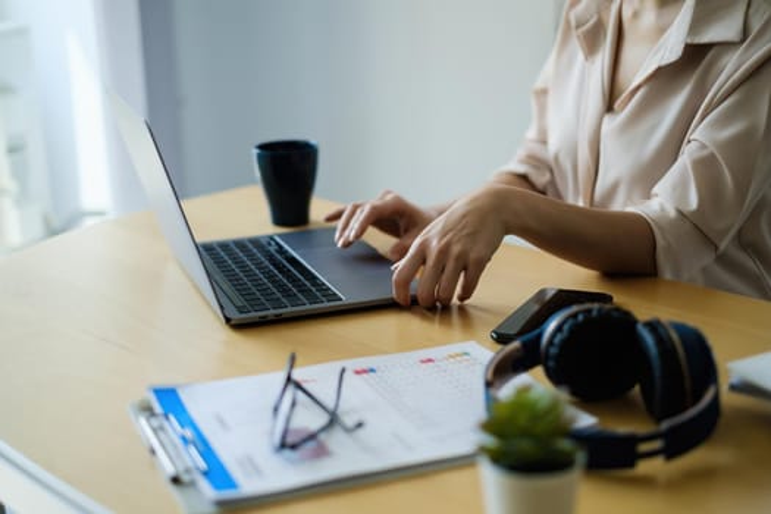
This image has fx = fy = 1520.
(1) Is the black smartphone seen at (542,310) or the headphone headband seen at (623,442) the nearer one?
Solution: the headphone headband
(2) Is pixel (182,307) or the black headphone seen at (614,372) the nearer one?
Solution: the black headphone seen at (614,372)
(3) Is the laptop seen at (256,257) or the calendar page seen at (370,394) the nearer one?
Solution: the calendar page
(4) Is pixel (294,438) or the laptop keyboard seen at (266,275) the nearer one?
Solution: pixel (294,438)
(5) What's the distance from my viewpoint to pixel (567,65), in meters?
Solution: 1.798 m
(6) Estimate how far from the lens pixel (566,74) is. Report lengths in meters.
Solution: 1.798 m
